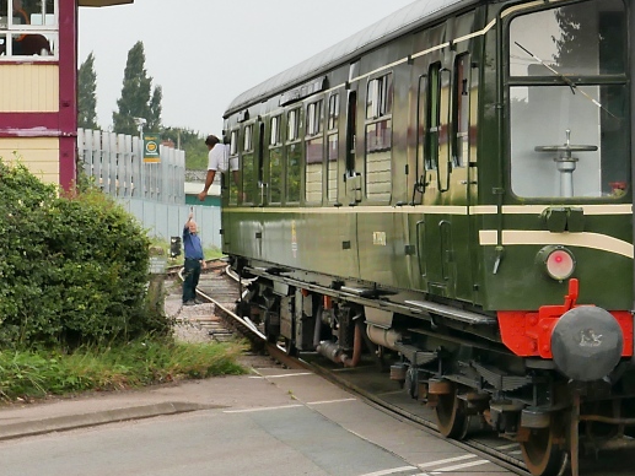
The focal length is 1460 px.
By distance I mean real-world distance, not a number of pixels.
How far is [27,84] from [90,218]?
16.5 feet

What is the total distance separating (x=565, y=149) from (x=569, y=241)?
0.61 meters

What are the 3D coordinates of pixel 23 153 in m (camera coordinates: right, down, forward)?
(-3.85, -1.11, 19.30)

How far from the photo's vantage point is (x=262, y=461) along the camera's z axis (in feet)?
34.4

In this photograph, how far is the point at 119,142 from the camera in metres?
39.6

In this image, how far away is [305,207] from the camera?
1564 centimetres

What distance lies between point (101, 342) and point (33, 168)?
4.93m

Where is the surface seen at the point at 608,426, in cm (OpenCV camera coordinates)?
(191, 124, 957)

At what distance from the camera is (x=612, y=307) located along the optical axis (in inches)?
353

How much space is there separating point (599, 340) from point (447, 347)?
2.57m

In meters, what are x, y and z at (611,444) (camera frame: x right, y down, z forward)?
(1.88, 1.33, 9.36)

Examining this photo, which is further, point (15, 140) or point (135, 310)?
point (15, 140)

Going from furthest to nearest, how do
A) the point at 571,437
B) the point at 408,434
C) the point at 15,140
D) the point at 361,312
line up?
1. the point at 15,140
2. the point at 361,312
3. the point at 408,434
4. the point at 571,437

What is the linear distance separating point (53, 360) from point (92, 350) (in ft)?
2.58

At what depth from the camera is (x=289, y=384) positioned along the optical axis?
1579 cm

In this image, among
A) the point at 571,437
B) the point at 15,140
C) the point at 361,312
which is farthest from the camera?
the point at 15,140

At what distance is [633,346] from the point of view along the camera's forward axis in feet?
29.1

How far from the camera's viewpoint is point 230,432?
477 inches

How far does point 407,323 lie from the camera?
39.4 feet

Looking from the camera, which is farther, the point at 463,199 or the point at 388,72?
the point at 388,72

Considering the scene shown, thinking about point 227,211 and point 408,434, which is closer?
point 408,434

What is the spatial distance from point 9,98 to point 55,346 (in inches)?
222

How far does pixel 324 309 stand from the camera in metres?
15.6
